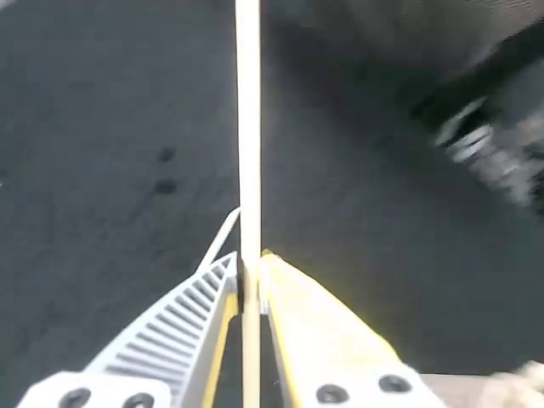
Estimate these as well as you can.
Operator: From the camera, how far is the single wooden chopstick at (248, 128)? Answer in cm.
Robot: The camera is 12.1 centimetres from the single wooden chopstick at (248, 128).
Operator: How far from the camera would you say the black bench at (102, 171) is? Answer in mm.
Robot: 357 millimetres or so.
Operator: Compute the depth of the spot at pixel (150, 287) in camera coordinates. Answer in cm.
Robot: Depth: 33.4 centimetres.
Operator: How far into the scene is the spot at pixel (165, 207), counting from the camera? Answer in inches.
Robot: 14.1 inches or so.
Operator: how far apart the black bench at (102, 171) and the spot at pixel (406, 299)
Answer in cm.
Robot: approx 31.5 centimetres
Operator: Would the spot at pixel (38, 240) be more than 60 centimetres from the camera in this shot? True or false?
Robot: false
